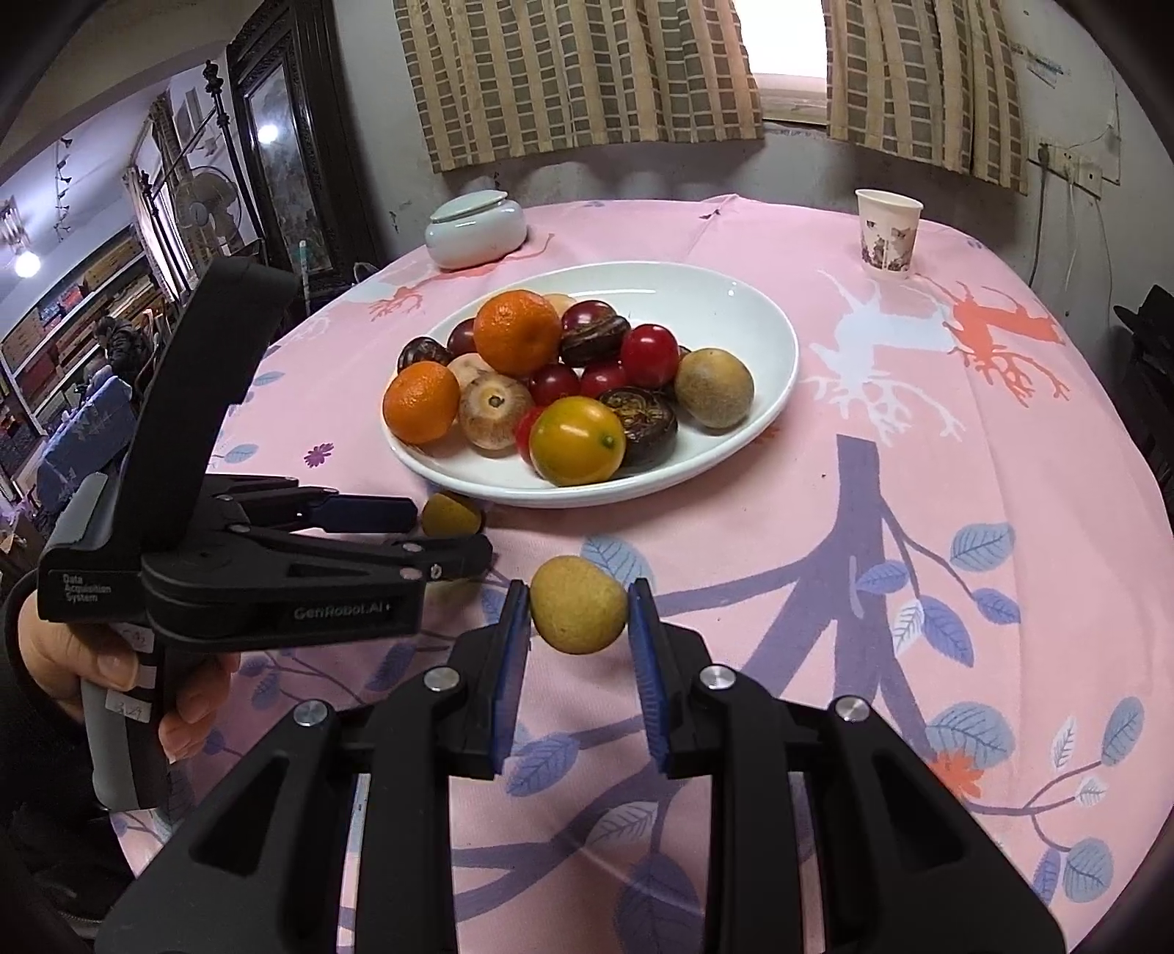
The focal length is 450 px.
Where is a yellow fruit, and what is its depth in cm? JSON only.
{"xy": [578, 604], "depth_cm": 11.3}
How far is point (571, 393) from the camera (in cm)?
24.4
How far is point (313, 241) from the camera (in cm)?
125.4
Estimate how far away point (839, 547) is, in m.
0.170
